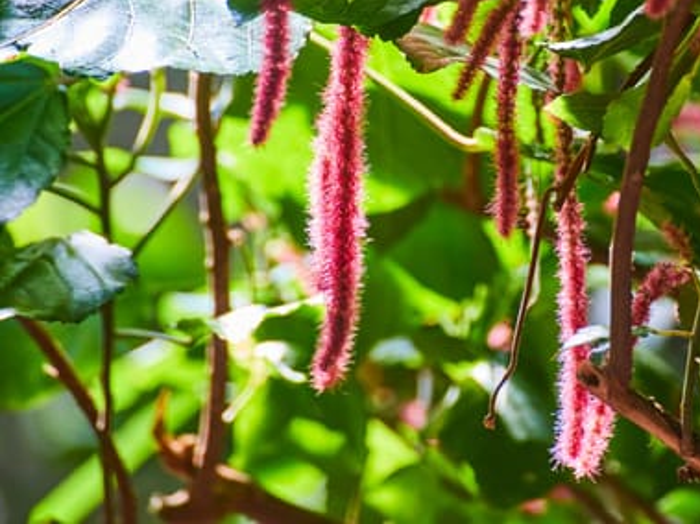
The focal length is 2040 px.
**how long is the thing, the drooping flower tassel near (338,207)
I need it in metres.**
around 0.176m

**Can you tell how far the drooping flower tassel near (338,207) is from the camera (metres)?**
around 0.986m

